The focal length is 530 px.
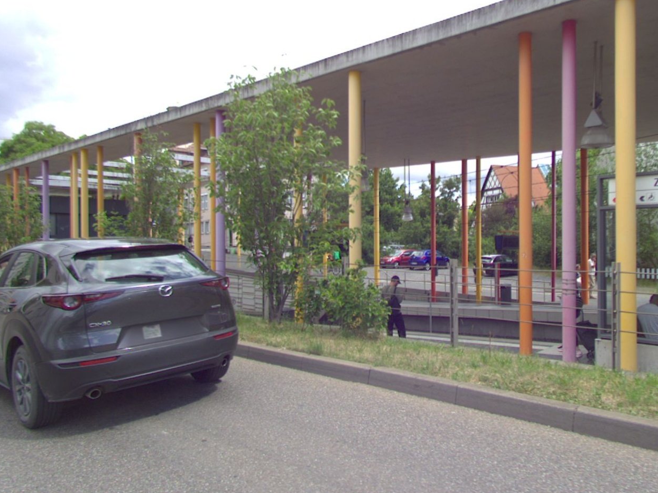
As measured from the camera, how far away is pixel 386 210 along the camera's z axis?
64.8 m

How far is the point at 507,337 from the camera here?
1972cm

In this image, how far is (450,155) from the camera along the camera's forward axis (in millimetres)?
23772

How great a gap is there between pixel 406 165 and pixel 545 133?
10.5 m

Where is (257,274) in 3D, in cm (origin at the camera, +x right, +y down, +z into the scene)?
(-61, 24, 466)

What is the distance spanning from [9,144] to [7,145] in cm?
39

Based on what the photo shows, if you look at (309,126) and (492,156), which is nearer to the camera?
(309,126)

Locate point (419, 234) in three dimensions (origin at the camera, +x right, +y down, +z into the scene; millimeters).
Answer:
(7924, -1048, 45194)

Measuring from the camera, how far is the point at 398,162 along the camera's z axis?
26359mm

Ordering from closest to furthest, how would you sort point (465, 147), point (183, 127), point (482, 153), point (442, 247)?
1. point (183, 127)
2. point (465, 147)
3. point (482, 153)
4. point (442, 247)

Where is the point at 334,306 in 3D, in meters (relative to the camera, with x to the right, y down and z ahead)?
(0.09, 0.76, 6.94)

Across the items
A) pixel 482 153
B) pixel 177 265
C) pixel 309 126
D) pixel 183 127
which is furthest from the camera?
pixel 482 153

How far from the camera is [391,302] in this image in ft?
21.6

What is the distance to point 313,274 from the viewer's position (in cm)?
738

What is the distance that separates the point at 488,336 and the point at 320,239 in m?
14.5

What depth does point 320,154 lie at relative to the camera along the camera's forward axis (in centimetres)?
839

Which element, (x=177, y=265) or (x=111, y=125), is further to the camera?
(x=111, y=125)

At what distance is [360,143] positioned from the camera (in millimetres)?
11641

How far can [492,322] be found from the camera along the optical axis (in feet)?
68.1

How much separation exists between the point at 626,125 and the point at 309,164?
4790mm

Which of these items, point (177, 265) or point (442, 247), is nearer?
point (177, 265)

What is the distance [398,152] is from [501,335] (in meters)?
8.91

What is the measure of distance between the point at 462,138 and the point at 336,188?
13.0 meters
